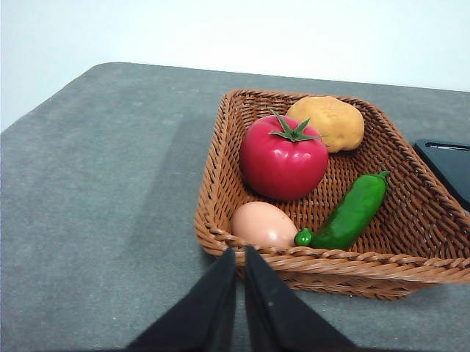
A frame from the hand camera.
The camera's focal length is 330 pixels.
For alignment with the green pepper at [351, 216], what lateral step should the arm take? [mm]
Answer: Right 89 mm.
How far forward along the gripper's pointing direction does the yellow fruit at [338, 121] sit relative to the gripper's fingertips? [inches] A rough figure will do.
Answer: 11 in.
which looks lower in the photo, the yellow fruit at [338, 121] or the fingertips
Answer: The fingertips.
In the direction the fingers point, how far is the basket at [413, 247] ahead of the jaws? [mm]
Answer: 125 mm.
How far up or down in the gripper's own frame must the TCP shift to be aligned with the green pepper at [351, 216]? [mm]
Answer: Down 55 mm.
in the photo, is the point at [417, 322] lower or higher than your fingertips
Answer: Lower.
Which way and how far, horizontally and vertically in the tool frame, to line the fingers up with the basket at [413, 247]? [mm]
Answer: Right 137 mm; down 76 mm.
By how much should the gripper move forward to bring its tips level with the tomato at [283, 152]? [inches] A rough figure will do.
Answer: 7 in.
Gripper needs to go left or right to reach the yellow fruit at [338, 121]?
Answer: Right.
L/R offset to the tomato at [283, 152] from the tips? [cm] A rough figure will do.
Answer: Right 4 cm.
